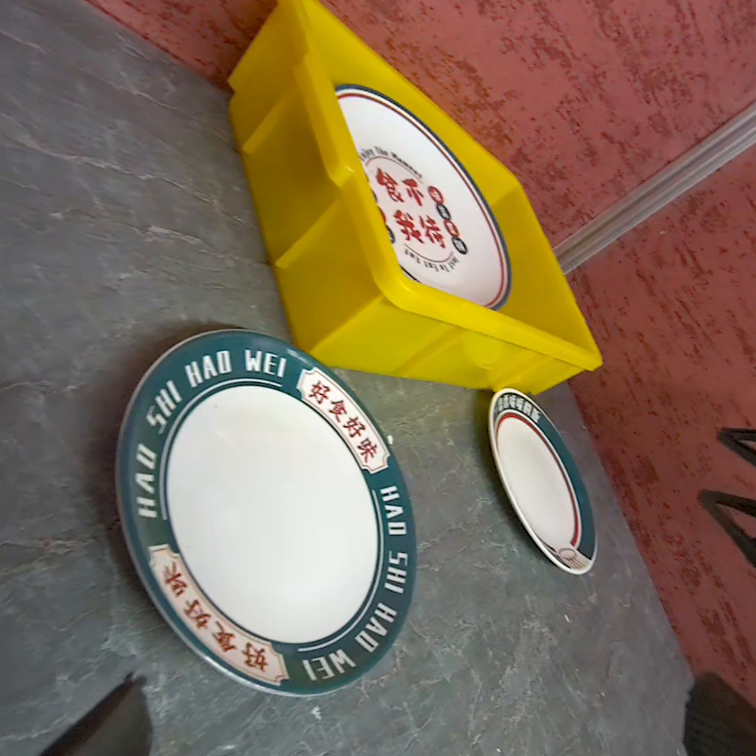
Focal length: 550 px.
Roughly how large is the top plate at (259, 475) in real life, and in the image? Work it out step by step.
Physical span ≈ 17.6 cm
Edges: (193, 336), (336, 685)
Apparent span = √((336 - 193)² + (685 - 336)²) = 377 px
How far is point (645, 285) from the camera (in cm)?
82.9
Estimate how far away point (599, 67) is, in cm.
58.9
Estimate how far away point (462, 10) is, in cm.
48.2
